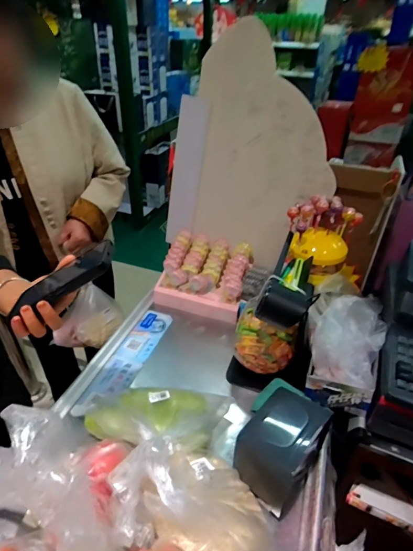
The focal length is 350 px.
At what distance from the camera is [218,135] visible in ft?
2.96

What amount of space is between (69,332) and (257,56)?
0.91m

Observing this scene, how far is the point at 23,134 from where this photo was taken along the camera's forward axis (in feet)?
2.75

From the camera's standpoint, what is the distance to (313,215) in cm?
79.8

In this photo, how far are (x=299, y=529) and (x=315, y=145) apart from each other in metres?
0.75

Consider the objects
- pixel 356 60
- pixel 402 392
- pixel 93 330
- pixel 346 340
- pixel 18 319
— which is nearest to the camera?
pixel 18 319

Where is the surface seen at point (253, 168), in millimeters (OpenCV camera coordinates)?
(124, -284, 919)

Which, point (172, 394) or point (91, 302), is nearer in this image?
point (172, 394)

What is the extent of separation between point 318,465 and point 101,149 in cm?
94.6

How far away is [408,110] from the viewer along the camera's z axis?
2.20 meters

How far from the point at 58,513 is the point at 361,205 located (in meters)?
0.87

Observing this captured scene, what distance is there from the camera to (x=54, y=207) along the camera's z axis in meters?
0.92

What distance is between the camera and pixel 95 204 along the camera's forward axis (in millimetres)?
981

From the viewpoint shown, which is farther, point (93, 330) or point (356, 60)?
point (356, 60)

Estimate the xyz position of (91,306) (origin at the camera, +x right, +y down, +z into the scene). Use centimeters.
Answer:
(-35.1, 9.4, 105.7)

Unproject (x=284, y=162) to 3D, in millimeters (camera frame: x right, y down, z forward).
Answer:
(196, -284, 871)

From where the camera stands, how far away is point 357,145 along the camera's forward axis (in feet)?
7.57

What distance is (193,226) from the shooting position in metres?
1.01

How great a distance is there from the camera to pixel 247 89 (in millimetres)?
823

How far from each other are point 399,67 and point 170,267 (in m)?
2.12

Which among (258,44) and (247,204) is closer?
(258,44)

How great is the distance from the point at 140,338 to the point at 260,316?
0.38 m

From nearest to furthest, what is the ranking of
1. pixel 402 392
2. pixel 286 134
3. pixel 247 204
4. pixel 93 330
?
1. pixel 402 392
2. pixel 286 134
3. pixel 247 204
4. pixel 93 330
